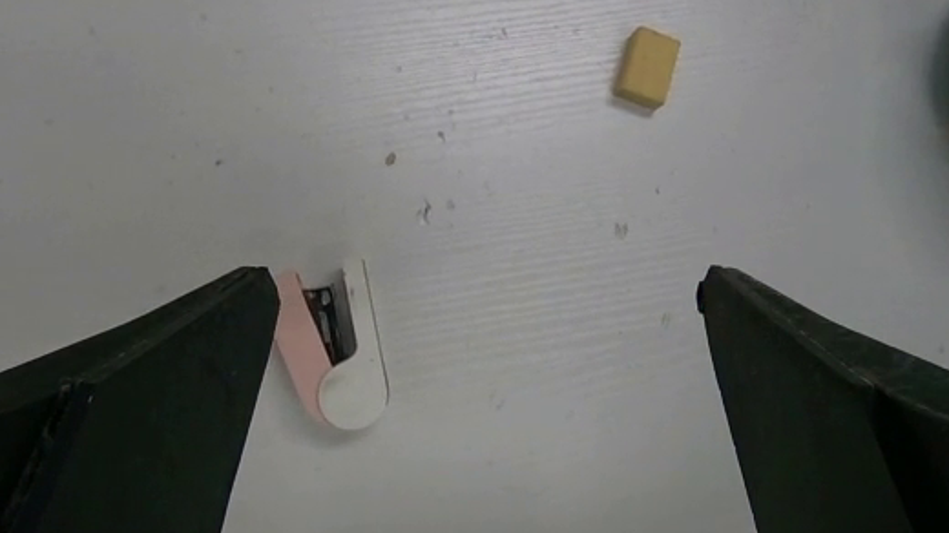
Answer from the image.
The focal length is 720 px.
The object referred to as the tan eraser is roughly 3.7 cm long.
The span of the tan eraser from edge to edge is 2.6 cm.
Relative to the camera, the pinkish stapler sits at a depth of 27.4 cm.
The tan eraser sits 32.9 cm from the camera.
